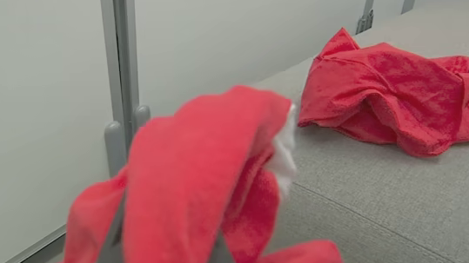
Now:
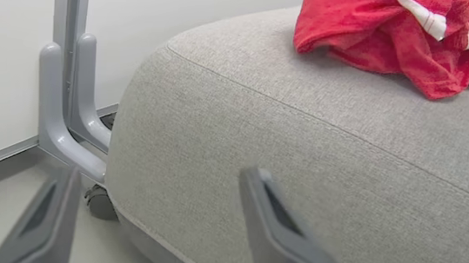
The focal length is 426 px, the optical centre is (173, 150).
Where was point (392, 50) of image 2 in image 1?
[379, 124]
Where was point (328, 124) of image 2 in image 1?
[325, 198]
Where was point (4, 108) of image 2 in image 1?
[82, 180]
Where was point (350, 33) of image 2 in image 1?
[332, 117]
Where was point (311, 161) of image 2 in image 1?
[314, 230]
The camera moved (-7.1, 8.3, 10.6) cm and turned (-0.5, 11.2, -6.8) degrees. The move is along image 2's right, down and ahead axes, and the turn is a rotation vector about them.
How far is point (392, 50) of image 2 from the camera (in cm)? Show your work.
In image 1: (379, 124)
Lens distortion: small
Corrected for the turn = (379, 124) rotated by (0.5, -11.2, 6.8) degrees = (286, 140)
Shift in x = 286 - 392 = -106 px
Pixels from centre = 286 - 173 = 113 px
Depth = (focal length * move right - pixels from centre * move ahead) / shift = (426 * (-7.1) - 113 * 10.6) / (-106) = (-3024.6 - 1197.8) / (-106) = -4222.4 / (-106) = 39.8 cm
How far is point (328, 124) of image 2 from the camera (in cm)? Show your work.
In image 1: (325, 198)
Lens distortion: small
Corrected for the turn = (325, 198) rotated by (0.5, -11.2, 6.8) degrees = (230, 204)
Shift in x = 230 - 328 = -98 px
Pixels from centre = 230 - 173 = 57 px
Depth = (focal length * move right - pixels from centre * move ahead) / shift = (426 * (-7.1) - 57 * 10.6) / (-98) = (-3024.6 - 604.2) / (-98) = -3628.8 / (-98) = 37.0 cm
